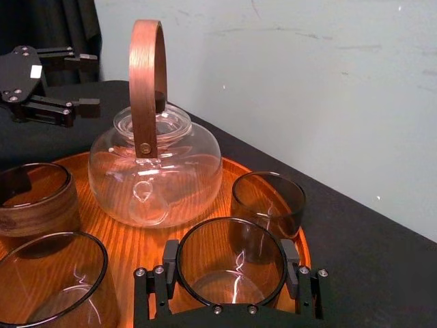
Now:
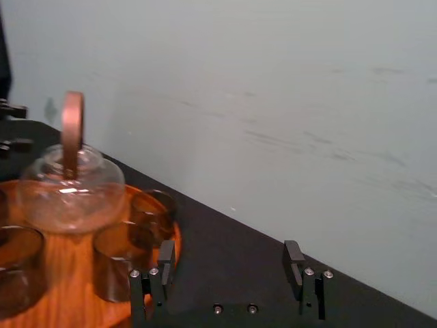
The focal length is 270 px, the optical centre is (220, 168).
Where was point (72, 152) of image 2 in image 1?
[146, 113]
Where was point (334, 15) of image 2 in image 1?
out of view
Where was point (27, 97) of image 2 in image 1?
[118, 57]
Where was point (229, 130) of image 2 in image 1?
[385, 70]
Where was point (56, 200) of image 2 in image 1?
[132, 184]
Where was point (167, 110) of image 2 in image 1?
[277, 50]
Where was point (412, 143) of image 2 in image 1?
out of view
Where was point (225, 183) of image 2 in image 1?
[369, 157]
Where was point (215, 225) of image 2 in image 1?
[354, 223]
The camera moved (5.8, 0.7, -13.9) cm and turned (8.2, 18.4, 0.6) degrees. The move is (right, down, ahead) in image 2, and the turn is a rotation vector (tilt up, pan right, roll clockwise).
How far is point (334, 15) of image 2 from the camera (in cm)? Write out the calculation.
Same point in image 1: out of view, so can't triangulate
Depth ≈ 34.9 cm
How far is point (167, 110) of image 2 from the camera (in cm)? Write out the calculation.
Same point in image 1: (277, 50)
Lens distortion: small
With the camera's turn undone = (277, 50) rotated by (-8.2, -18.4, -0.6) degrees = (188, 95)
Parallax in x = 188 - 167 = 21 px
Pixels from centre = 188 - 220 = -32 px
Depth = (focal length · move right - pixels from centre · move ahead) / parallax = (270 · 5.8 - (-32) · (-13.9)) / 21 = (1566 - 444.8) / 21 = 1121.2 / 21 = 53.4 cm
